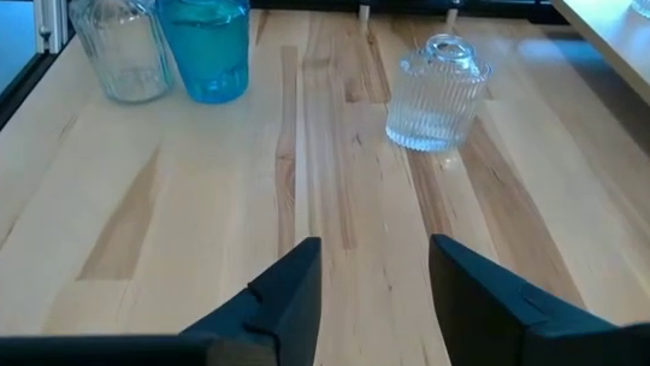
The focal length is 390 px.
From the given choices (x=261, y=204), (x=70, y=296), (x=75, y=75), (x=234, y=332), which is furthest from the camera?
(x=75, y=75)

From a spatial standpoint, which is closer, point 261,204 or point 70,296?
point 70,296

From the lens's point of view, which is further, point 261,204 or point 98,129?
point 98,129

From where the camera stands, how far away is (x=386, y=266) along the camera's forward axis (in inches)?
9.53

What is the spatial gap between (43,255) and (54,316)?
0.143ft

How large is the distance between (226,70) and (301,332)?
28.8 cm

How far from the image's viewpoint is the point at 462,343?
80 millimetres

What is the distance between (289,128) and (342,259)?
13.1 cm

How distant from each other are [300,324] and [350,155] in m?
0.241

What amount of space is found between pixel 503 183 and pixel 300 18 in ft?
0.996

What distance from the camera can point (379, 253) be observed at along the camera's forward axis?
0.249 meters

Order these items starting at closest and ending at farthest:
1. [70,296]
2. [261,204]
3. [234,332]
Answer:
[234,332] → [70,296] → [261,204]

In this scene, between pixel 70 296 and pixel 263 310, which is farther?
pixel 70 296

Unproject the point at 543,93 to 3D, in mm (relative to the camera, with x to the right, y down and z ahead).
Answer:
(217, -89, 377)

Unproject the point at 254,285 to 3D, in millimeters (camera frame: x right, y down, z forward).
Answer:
(-13, 20, 74)

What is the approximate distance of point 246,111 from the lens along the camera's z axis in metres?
0.339

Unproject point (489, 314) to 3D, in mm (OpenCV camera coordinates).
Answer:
(30, 24, 69)

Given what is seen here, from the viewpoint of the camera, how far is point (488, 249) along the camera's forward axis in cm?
25.3

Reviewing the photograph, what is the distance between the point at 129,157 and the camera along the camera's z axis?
296 mm

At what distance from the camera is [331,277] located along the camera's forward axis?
9.28 inches

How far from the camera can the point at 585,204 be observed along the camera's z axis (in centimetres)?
28.3

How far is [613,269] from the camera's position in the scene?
246 mm

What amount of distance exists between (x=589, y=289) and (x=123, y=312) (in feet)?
0.908
